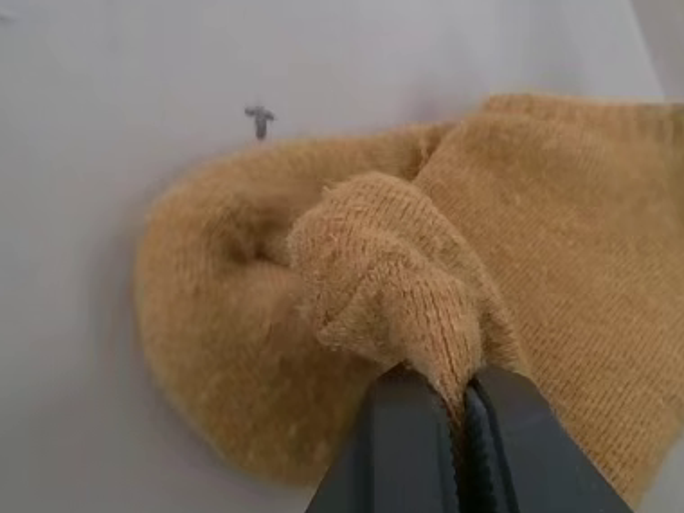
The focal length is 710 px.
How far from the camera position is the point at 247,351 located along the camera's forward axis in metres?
0.111

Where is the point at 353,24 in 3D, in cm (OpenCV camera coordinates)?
(0.3, -6.0, 19.2)

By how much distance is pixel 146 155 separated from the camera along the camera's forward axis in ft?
0.428

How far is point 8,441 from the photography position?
99 mm

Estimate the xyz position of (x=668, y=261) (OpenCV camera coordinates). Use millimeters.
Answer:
(74, 1, 157)

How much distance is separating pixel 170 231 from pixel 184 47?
4.9 centimetres

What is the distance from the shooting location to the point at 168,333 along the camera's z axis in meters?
0.113

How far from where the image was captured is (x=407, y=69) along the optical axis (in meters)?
0.200

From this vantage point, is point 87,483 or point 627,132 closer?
point 87,483

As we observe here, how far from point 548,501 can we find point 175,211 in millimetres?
80

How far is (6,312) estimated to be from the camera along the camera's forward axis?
0.346 ft

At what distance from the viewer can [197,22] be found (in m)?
0.155

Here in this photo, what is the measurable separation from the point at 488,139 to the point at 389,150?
0.022 meters

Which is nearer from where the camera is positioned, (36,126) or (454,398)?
(454,398)

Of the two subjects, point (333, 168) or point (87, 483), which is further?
point (333, 168)

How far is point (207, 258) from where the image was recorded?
117 millimetres

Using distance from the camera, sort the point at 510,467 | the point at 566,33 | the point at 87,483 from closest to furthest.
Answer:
1. the point at 510,467
2. the point at 87,483
3. the point at 566,33

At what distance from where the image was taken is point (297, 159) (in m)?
0.144

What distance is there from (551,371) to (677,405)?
0.093 feet

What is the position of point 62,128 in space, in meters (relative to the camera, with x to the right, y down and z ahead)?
(-0.047, -0.021, 0.123)

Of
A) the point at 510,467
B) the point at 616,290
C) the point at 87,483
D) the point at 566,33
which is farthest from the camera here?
the point at 566,33

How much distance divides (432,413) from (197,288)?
0.053m
